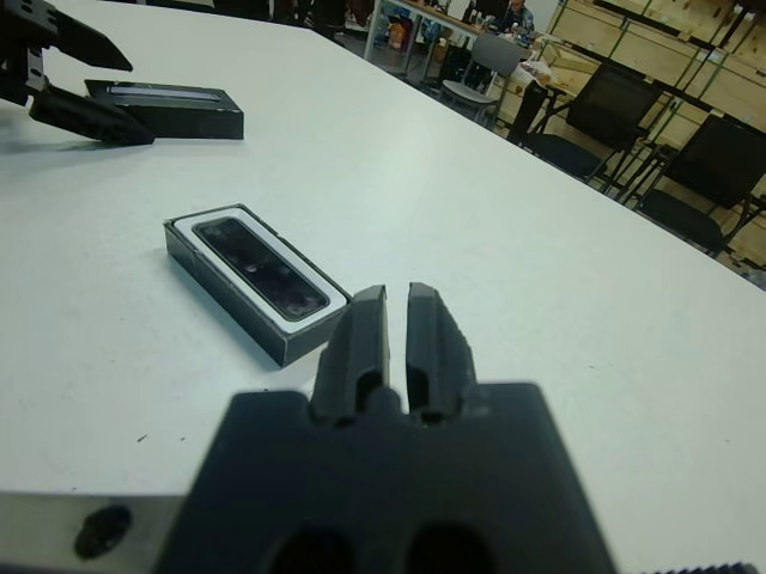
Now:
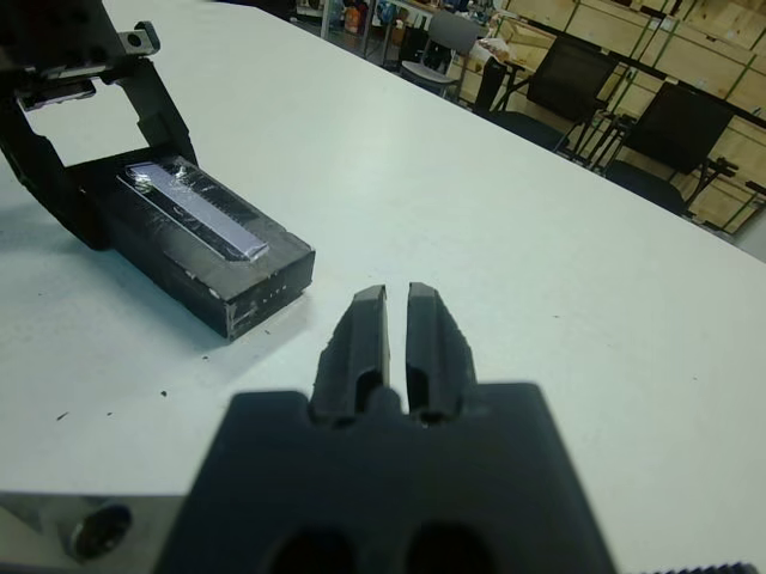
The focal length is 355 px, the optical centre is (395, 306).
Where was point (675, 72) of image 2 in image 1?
[721, 105]
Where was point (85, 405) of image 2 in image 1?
[163, 428]
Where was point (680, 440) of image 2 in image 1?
[705, 504]
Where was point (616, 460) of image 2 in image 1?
[642, 521]
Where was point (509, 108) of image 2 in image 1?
[547, 131]
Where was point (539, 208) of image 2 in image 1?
[576, 249]
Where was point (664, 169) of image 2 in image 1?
[704, 201]
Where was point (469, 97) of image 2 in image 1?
[508, 118]
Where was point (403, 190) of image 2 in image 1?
[445, 226]
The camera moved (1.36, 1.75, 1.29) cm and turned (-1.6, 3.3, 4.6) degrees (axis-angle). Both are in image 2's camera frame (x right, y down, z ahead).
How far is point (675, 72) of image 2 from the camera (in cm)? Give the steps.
Same point in image 1: (721, 105)
Lens distortion: too large to triangulate
Depth by eye ≈ 200.7 cm
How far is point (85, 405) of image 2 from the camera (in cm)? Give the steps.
Same point in image 1: (163, 428)
Lens distortion: small
Corrected for the turn = (163, 428) rotated by (1.6, -3.3, -4.6) degrees = (146, 441)
Shift in x = 146 - 85 = 61 px
Pixels from centre = 146 - 395 = -249 px
Depth = (focal length × move right - pixels from centre × move ahead) / shift = (355 × 1.36 - (-249) × 1.29) / 61 = (482.8 - (-321.21)) / 61 = 804.01 / 61 = 13.2 cm
